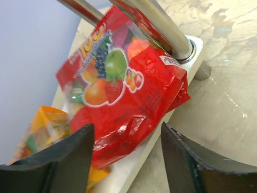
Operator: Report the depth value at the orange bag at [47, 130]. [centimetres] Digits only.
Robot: 25.1
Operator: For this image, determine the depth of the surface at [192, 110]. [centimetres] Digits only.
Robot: 26.3
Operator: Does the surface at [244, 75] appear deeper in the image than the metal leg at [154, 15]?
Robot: Yep
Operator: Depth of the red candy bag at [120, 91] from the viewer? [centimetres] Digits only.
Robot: 19.2
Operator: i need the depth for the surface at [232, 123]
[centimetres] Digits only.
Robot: 22.6
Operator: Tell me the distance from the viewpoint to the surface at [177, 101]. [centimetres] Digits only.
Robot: 18.8
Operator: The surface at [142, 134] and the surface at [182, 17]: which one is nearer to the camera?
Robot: surface at [142, 134]
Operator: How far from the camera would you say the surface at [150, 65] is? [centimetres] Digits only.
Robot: 17.1
